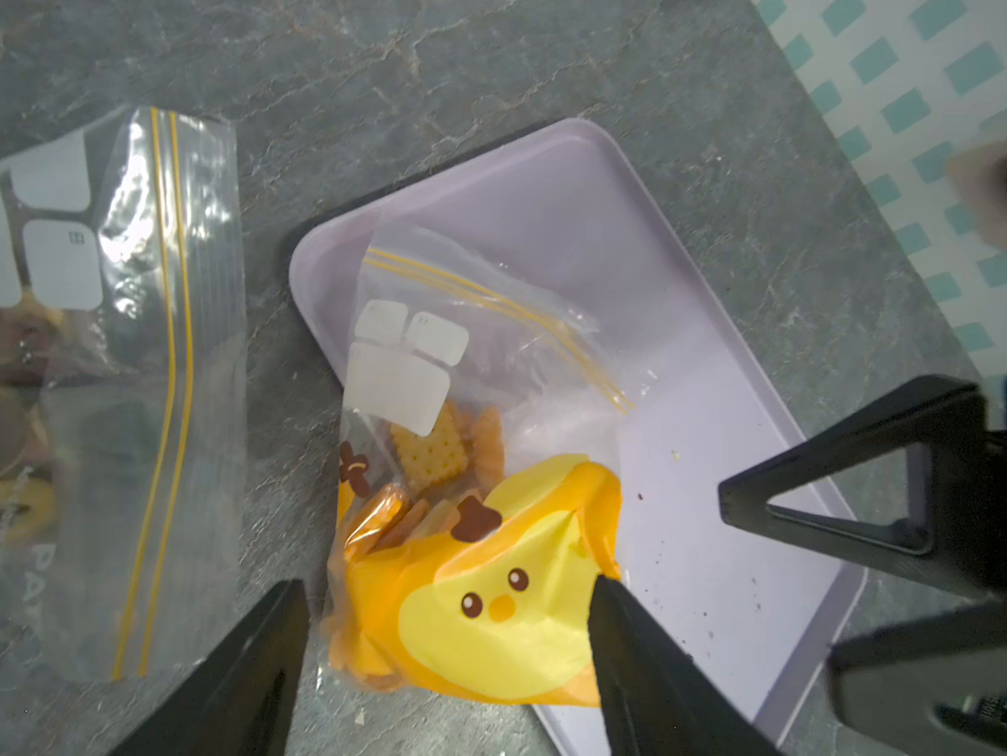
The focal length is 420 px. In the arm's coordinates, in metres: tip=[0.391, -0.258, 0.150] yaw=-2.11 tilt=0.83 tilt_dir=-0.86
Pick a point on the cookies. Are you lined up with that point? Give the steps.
Cookies: pixel (426, 452)
Where the gripper would land, going straight down: (389, 570)
Error right in the picture ≈ 0.019 m
Error up in the picture ≈ 0.042 m
Picture right, in the arm's axes = (cos(yaw), sin(yaw)) = (cos(-2.11), sin(-2.11)) = (-0.513, -0.858)
Picture up, in the arm's axes = (-sin(yaw), cos(yaw)) = (0.858, -0.513)
Move = error right × picture right + error up × picture up = 0.019 × (-0.513, -0.858) + 0.042 × (0.858, -0.513) = (0.026, -0.038) m
Target = tip + move = (0.391, -0.258) + (0.026, -0.038) = (0.417, -0.296) m
Distance to move = √(0.026² + (-0.038)²) = 0.046 m
Lined up (within 0.02 m)? 0.046 ≥ 0.02, so no
